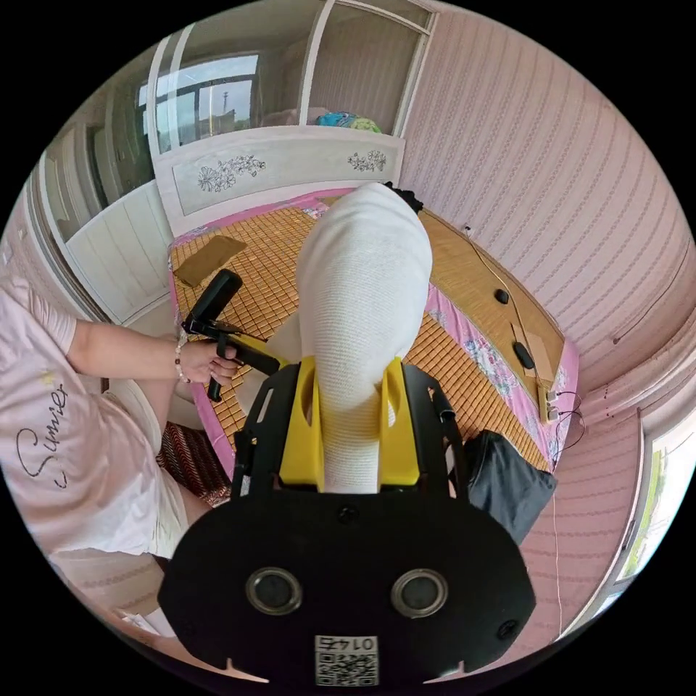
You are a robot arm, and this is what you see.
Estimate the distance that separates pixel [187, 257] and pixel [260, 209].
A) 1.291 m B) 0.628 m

B) 0.628 m

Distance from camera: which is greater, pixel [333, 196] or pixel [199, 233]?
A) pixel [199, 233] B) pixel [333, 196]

B) pixel [333, 196]

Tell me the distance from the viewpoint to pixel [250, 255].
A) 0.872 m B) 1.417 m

A) 0.872 m

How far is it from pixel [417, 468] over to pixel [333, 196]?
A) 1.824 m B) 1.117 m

A) 1.824 m

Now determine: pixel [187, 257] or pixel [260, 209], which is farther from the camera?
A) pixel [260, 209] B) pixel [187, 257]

A) pixel [260, 209]

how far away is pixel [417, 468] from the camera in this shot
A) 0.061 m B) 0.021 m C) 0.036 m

A) 0.061 m

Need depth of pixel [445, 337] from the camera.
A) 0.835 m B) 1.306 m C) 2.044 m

A) 0.835 m

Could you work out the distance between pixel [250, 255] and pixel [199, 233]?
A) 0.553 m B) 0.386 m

A) 0.553 m

